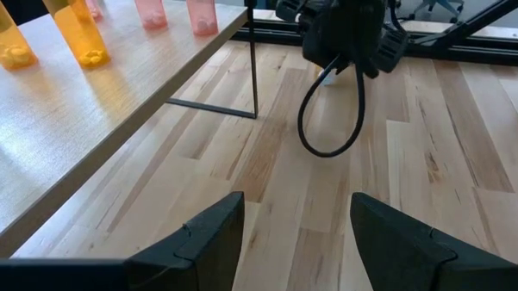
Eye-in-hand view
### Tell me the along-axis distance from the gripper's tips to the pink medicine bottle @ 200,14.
16.7 cm.

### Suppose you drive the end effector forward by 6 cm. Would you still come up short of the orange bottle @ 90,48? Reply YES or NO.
YES.

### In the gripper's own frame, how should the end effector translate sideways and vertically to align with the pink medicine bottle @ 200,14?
7.7 cm to the left and 8.9 cm up.

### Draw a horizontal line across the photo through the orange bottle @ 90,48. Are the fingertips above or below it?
Below.

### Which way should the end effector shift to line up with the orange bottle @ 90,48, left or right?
Left.

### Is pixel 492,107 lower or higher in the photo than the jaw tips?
Higher.

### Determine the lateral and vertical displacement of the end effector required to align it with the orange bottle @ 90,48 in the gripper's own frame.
15.1 cm to the left and 6.1 cm up.

